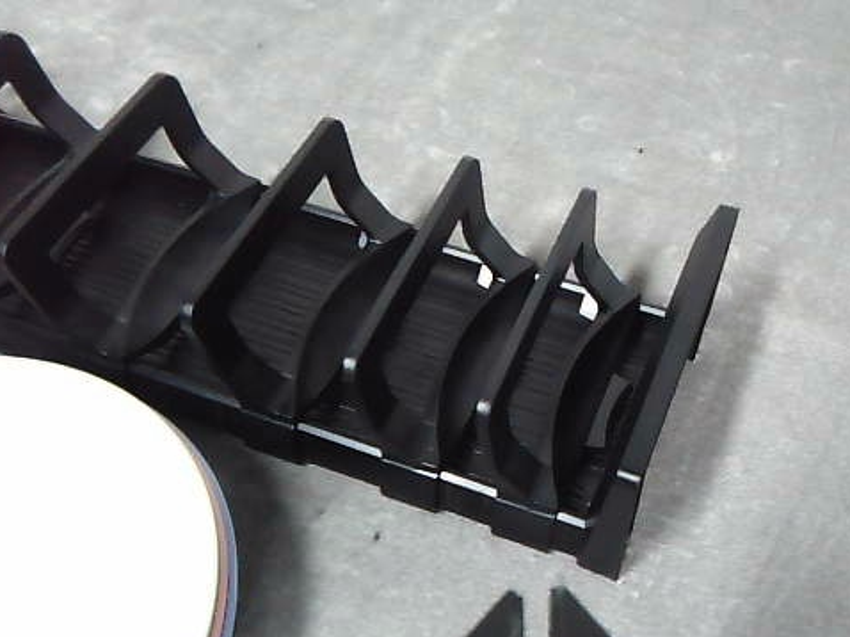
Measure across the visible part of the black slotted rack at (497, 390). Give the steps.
Physical size ≈ 12.6 cm
Edges: (255, 445), (346, 140)
Size in pixels = √((346 - 255)² + (445 - 140)²) = 318 px
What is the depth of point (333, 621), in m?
0.289
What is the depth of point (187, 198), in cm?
37.6
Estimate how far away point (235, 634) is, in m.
0.287
